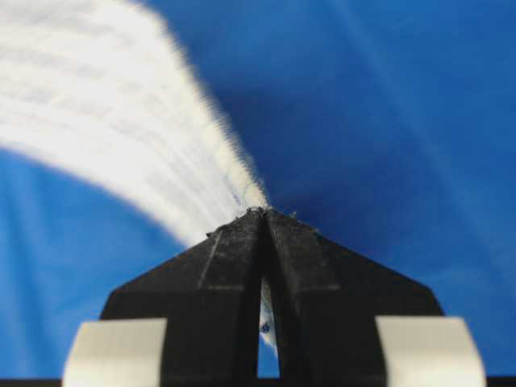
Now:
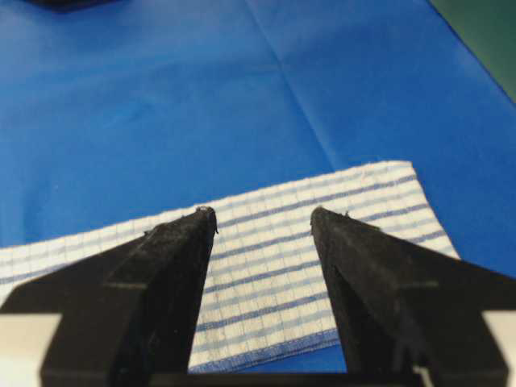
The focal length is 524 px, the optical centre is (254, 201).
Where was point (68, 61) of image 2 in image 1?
out of view
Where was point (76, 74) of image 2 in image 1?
out of view
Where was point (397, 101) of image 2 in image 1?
out of view
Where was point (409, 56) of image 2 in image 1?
out of view
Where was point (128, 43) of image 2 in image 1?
out of view
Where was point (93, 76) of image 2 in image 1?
out of view
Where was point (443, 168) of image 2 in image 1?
[489, 16]
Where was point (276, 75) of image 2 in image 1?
out of view
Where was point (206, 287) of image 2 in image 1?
[235, 196]
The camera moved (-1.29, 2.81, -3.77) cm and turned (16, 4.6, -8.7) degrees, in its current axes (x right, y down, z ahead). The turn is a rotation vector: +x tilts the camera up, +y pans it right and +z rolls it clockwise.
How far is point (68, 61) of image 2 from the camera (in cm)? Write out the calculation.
Same point in image 1: out of view, so can't triangulate
Depth by eye ≈ 55.2 cm
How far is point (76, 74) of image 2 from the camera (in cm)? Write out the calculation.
Same point in image 1: out of view, so can't triangulate
Depth by eye ≈ 53.7 cm
